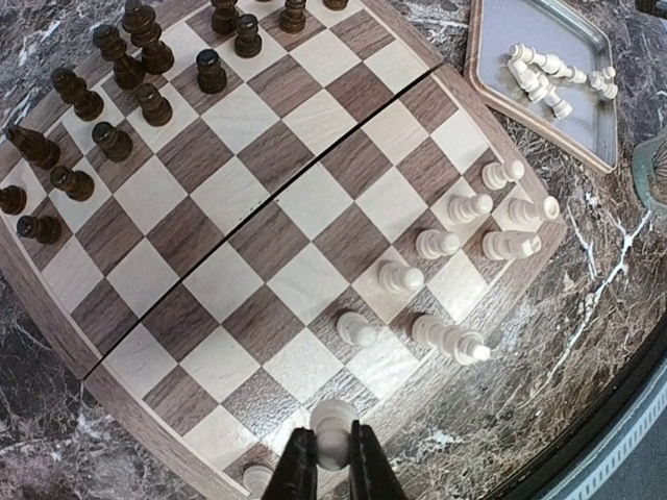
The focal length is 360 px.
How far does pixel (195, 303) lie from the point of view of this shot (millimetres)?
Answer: 167 millimetres.
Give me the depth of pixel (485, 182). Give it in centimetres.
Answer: 19.6 centimetres.
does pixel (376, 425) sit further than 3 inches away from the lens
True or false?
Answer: True.
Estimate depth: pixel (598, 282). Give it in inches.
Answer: 9.7 inches.
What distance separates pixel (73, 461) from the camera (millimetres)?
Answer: 171 millimetres.
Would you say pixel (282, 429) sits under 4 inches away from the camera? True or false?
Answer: False.
